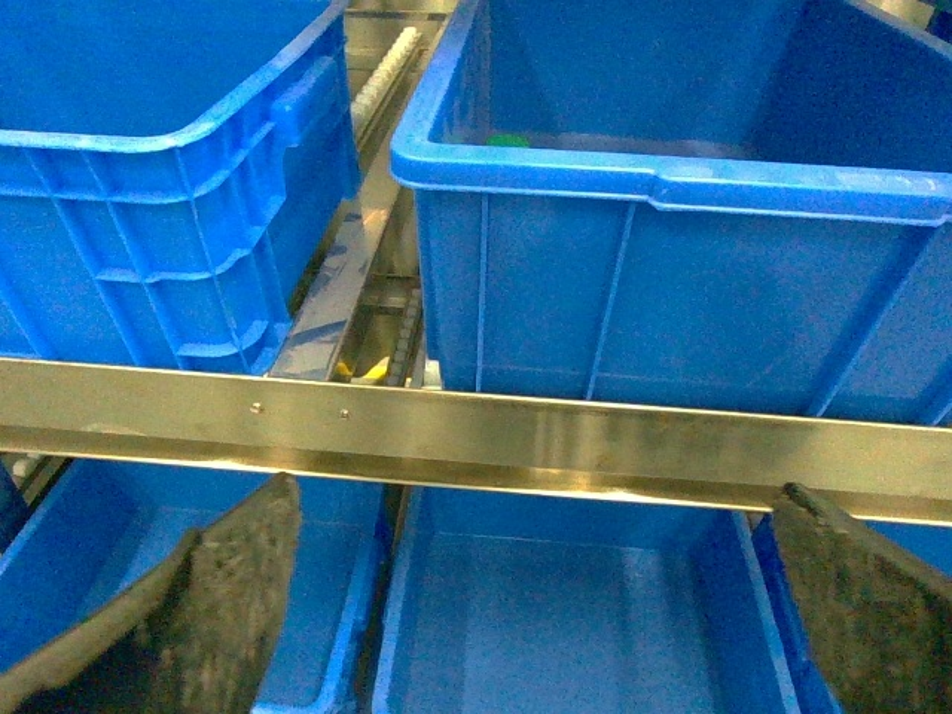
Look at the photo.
From the fingertips, how far forward (along the gripper axis) is the blue bin at 164,223? Roughly is fine. Spell it out.
nine inches
Compared with the jaws, is the blue bin at 164,223 on the left or the right?
left
